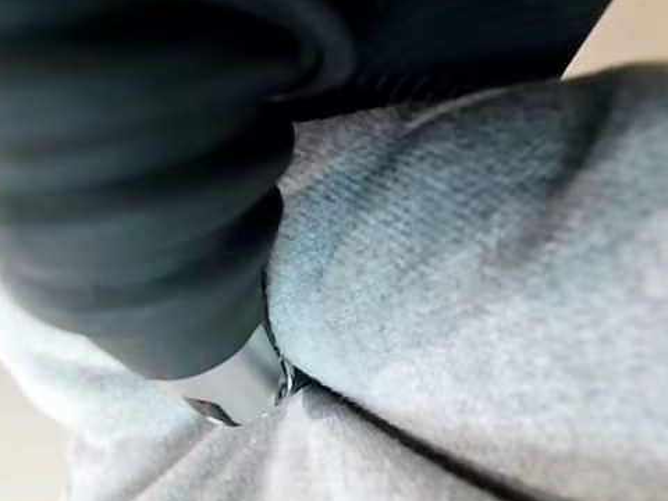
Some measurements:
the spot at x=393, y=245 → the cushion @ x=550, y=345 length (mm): 27
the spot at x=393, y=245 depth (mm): 67
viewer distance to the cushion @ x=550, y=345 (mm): 51
